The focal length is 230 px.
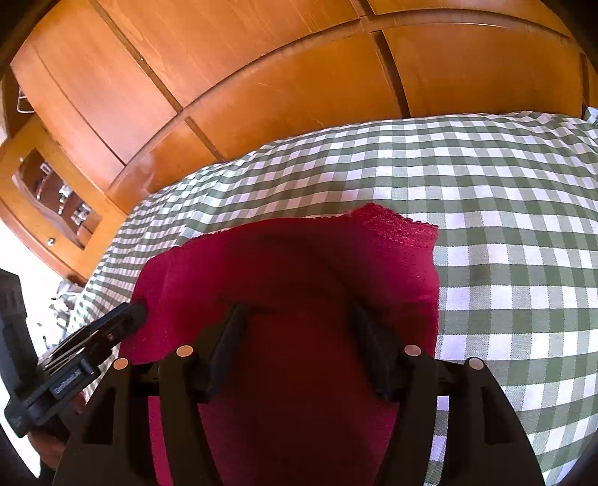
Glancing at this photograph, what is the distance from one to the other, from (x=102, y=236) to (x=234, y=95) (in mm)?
2059

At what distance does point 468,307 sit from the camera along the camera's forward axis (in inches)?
4.15

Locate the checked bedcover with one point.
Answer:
(505, 224)

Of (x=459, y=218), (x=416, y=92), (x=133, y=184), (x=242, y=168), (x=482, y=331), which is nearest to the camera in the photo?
(x=482, y=331)

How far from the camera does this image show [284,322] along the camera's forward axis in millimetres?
112

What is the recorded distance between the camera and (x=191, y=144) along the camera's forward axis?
42.5 cm

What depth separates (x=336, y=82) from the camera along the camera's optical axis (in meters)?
0.264

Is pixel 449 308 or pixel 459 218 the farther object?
pixel 459 218

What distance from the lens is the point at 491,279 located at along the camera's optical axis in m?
0.104

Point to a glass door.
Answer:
[49,194]

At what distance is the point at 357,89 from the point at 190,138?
34.4 centimetres

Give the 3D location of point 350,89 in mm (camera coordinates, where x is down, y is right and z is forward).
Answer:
(-237, 75, 270)

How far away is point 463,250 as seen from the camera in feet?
0.407

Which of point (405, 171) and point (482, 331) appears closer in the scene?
point (482, 331)

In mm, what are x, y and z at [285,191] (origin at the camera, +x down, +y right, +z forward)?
(-69, -14, 251)

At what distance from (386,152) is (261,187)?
0.154 m

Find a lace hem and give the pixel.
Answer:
(400,228)

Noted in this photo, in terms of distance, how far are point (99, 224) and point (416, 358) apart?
2.379 meters

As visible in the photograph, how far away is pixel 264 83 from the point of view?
28.8 centimetres

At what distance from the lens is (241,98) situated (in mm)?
317
